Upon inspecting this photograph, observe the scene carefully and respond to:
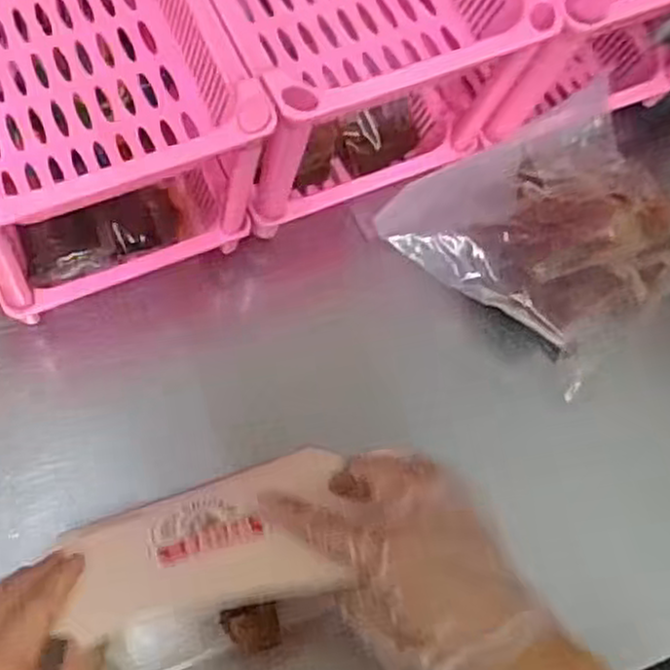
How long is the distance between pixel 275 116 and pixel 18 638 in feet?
1.062

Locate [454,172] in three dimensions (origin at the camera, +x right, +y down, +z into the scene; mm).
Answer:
(88, -129, 621)

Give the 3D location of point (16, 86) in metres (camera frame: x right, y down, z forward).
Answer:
(-0.219, -0.171, 0.476)

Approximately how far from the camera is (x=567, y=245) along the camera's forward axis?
0.621 meters

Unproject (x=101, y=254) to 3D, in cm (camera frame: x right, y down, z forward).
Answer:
(-18.6, -6.4, 56.3)

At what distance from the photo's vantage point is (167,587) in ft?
1.487

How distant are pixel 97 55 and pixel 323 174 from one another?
0.224m

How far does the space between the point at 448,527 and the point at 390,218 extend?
26.7 cm

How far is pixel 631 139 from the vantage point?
761mm

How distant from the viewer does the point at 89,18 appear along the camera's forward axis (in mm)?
504

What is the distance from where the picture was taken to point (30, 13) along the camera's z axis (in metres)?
0.496

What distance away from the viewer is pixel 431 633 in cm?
37.9

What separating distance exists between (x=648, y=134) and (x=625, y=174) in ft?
0.441

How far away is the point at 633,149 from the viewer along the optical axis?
0.762 m

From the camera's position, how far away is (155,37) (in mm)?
507

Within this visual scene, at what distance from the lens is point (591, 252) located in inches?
24.58
